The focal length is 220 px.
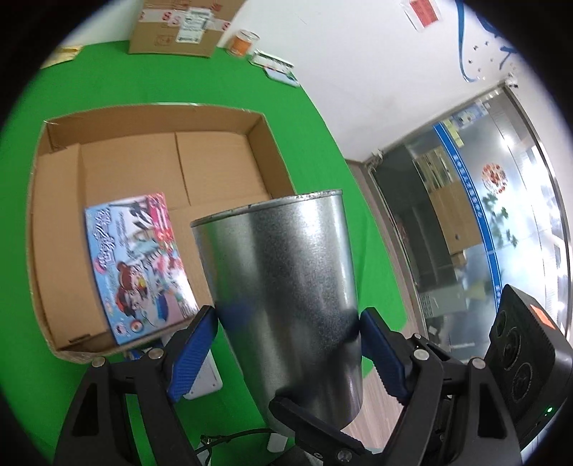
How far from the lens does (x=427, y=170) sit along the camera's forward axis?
74.39 inches

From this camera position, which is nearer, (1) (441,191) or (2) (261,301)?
(2) (261,301)

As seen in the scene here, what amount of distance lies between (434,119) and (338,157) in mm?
1907

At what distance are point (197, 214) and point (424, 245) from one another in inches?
96.88

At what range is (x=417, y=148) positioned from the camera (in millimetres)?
1894

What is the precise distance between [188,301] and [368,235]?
20.25 inches

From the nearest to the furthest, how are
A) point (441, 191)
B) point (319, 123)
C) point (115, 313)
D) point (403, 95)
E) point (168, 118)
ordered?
1. point (115, 313)
2. point (168, 118)
3. point (319, 123)
4. point (403, 95)
5. point (441, 191)

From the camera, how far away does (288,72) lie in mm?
667

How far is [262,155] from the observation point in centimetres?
41.0

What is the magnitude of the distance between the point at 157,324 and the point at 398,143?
2.57m

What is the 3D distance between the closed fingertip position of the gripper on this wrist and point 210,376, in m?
0.20

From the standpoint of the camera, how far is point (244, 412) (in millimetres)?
261

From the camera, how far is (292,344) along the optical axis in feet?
0.28

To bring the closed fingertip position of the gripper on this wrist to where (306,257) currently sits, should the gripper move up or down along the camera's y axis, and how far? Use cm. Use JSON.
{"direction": "up", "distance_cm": 3.1}

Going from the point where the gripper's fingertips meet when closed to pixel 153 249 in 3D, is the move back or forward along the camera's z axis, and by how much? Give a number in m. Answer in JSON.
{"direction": "forward", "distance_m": 0.097}

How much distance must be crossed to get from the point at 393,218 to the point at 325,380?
2.59 meters

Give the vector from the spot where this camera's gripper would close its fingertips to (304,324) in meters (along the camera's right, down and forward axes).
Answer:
(0.007, -0.003, -0.045)

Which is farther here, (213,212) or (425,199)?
(425,199)

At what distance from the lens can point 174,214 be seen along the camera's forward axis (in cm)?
29.5

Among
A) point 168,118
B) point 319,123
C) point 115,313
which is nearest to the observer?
point 115,313

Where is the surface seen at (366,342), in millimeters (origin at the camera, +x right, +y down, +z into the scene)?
(39, 48, 99)

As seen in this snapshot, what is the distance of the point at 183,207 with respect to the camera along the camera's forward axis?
1.004 feet

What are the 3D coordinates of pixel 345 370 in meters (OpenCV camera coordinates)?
(0.029, 0.062, 0.096)

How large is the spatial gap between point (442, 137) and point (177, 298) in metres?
2.50

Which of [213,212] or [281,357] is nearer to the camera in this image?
[281,357]

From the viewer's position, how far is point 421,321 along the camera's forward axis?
226.9 cm

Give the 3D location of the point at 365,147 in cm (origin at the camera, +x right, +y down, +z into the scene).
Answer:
(77.9, -99.7, 195.1)
